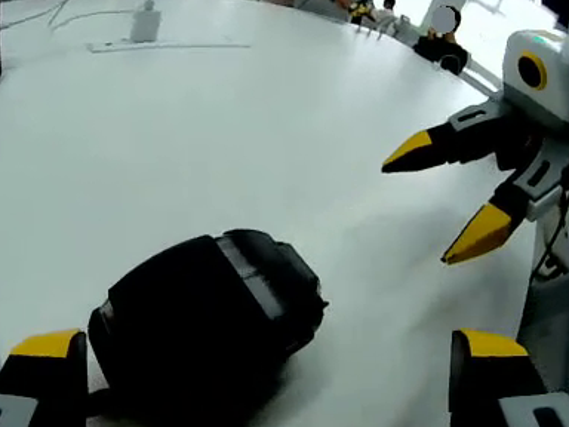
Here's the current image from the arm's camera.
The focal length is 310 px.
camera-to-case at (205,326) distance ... 7.7 centimetres
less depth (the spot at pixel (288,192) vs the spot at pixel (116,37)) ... the spot at pixel (288,192)
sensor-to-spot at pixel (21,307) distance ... 12.4 centimetres
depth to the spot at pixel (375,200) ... 30.1 centimetres
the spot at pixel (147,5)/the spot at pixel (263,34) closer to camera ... the spot at pixel (147,5)
